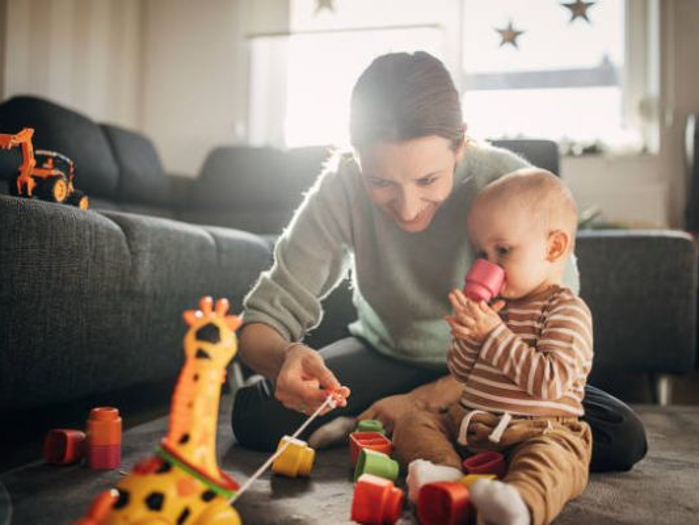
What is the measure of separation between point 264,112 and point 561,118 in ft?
4.99

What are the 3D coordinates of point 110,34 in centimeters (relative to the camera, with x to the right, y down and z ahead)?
(-122, -116, 331)

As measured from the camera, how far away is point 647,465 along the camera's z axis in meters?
1.04

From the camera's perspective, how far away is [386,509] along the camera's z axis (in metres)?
0.69

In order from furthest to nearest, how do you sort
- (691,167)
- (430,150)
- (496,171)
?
(691,167) → (496,171) → (430,150)

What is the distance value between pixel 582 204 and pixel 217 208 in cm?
162

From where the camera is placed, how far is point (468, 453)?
35.2 inches

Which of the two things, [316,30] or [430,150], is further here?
[316,30]

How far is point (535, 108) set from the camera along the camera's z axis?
123 inches

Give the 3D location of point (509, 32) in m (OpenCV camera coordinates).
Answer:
(0.77, -1.10, 3.12)

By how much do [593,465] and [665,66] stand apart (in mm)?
2548

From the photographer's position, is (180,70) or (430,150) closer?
(430,150)

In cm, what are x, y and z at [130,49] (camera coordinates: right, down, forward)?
(-117, -114, 346)

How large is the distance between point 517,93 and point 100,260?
2.50 meters

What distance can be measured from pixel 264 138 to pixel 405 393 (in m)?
2.52

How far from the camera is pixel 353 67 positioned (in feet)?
11.0

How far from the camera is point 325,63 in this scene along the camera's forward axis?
3371 mm

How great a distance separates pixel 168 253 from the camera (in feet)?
4.45

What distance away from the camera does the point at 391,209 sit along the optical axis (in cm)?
95

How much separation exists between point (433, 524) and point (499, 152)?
659 mm

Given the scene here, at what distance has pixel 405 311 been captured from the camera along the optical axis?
1.13 metres

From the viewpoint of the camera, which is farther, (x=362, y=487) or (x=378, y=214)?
(x=378, y=214)

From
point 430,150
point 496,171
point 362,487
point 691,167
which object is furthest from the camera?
point 691,167
